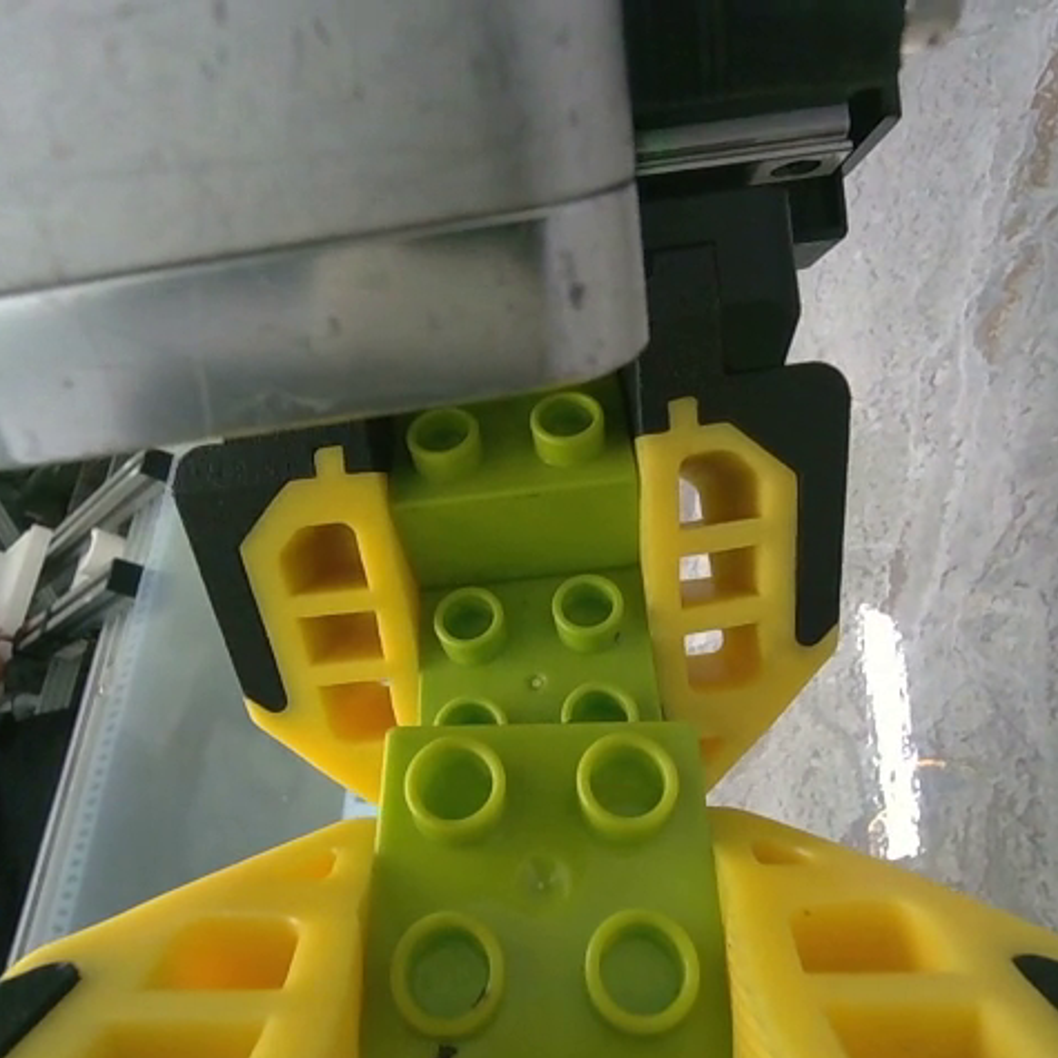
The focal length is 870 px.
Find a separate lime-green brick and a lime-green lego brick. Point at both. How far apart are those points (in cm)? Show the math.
Separate lime-green brick: pixel (500, 491), depth: about 10.8 cm
Lime-green lego brick: pixel (491, 851), depth: about 8.0 cm
Offset across the image: about 3.5 cm
Depth offset = 10.8 - 8.0 = 2.8 cm
Total distance = sqrt(offset across the image^2 + depth offset^2) = sqrt(3.5^2 + 2.8^2) = 4.5 cm
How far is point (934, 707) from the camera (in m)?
0.218
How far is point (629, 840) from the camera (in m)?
0.079
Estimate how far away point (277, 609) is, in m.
0.114
